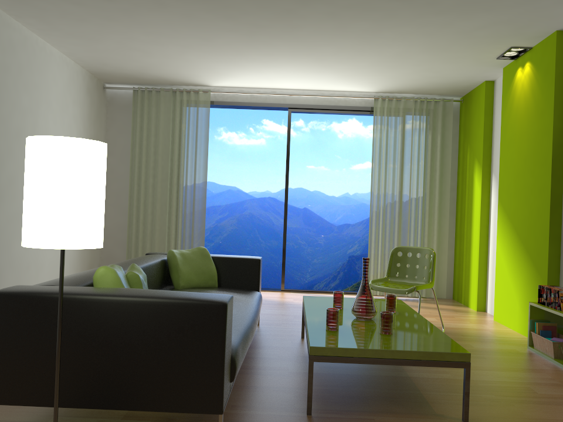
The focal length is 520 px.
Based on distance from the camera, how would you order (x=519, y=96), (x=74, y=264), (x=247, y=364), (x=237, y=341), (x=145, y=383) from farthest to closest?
(x=74, y=264)
(x=519, y=96)
(x=247, y=364)
(x=237, y=341)
(x=145, y=383)

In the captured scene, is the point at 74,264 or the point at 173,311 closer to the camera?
the point at 173,311

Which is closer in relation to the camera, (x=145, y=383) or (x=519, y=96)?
(x=145, y=383)

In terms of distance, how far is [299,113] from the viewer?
13072 millimetres

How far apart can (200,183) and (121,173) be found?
1087mm

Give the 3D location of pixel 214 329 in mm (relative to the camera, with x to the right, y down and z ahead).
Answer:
(-283, 499, 2194)

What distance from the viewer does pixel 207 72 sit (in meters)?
6.09

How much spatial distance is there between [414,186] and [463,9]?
2.98 metres

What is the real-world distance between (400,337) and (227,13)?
9.58 ft

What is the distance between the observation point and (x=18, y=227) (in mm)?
4810

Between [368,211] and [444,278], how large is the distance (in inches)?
246

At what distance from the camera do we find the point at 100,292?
225cm

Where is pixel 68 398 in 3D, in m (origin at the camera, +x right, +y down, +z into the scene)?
(-0.90, 0.80, 2.21)

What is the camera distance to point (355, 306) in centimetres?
336

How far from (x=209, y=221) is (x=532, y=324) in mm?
9434

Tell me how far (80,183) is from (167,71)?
14.9 feet

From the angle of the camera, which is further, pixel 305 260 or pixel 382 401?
pixel 305 260

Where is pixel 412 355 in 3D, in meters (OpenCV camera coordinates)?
(0.66, 0.72, 2.59)

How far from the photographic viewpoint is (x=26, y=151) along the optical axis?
1905 mm

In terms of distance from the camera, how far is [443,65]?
214 inches

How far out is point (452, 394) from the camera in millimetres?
3006

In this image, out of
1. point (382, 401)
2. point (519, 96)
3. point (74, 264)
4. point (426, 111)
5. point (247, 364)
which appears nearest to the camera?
point (382, 401)

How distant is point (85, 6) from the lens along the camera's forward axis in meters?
4.24
